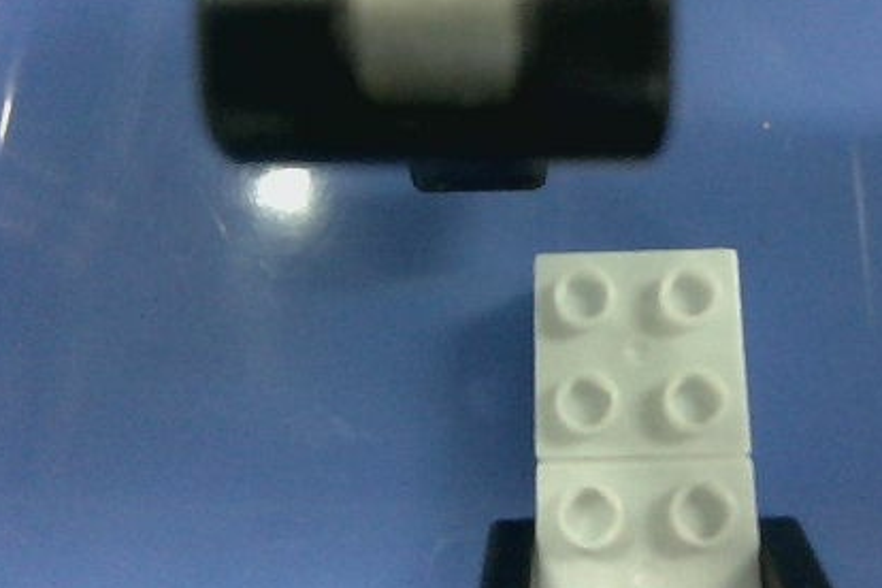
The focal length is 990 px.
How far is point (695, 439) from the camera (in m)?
0.145
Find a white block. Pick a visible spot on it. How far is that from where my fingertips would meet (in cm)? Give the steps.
Where the fingertips would meet: pixel (643, 580), depth ≈ 16.0 cm
White block: pixel (640, 367), depth ≈ 14.8 cm
Forward = object depth − fingertip depth = 14.8 − 16.0 = -1.2 cm
Right of the fingertips ≈ -0.1 cm
Down from the fingertips ≈ -3.6 cm
Straight-line distance = √(forward² + right² + down²) = √((-1.2)² + (-0.1)² + (-3.6)²) = 3.8 cm
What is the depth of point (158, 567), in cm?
16.2
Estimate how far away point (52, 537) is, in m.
0.165
